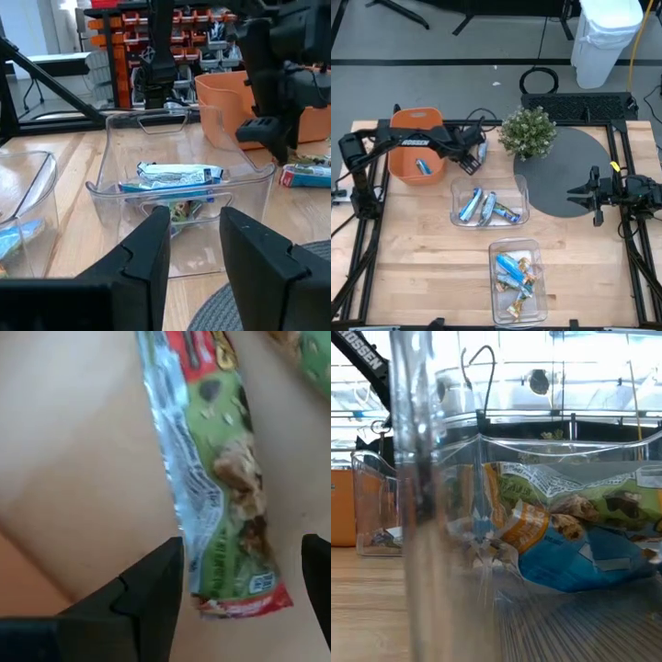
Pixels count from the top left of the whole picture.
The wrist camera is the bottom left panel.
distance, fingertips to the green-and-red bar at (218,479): 2.5 centimetres
